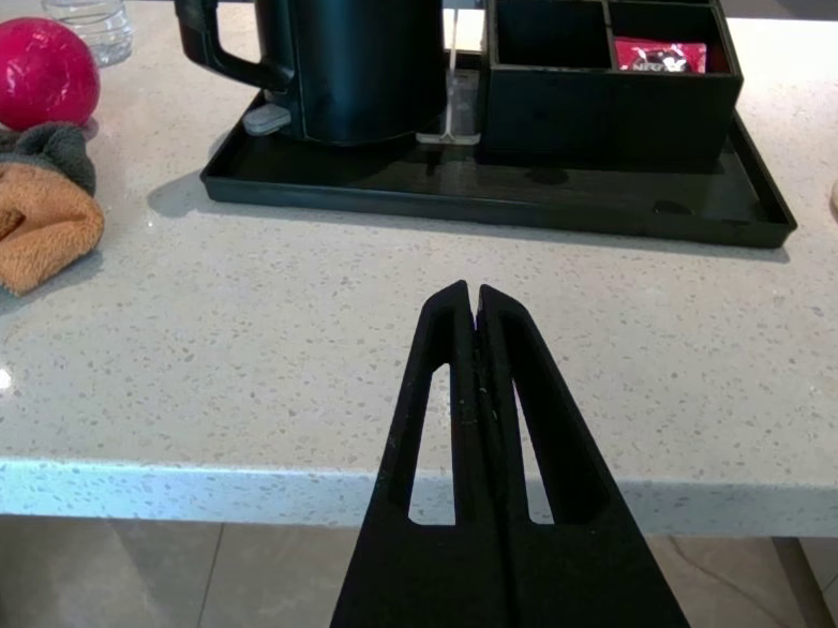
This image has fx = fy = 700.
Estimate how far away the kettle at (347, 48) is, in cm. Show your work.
True size ≈ 16.7 cm
Edge pixels: (183, 48), (443, 48)
Size in pixels = 443 − 183 = 260 px
Distance = focal length × true size / size in pixels = 700 × 16.7 / 260 = 45.0 cm
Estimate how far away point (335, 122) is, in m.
0.47
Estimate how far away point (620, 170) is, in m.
0.48
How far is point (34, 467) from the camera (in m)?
0.29
